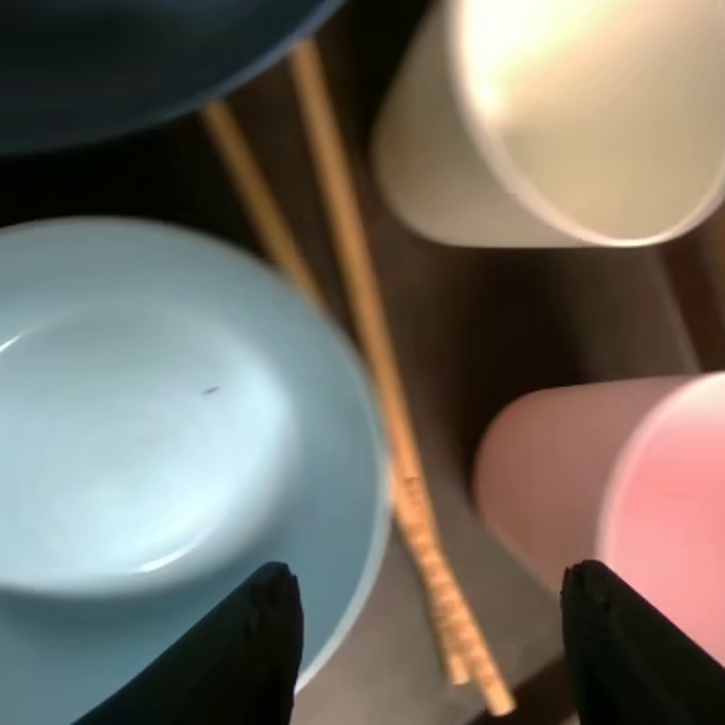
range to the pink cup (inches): 7.5
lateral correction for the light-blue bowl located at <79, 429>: left
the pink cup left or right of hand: right
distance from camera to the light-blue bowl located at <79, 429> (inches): 6.8
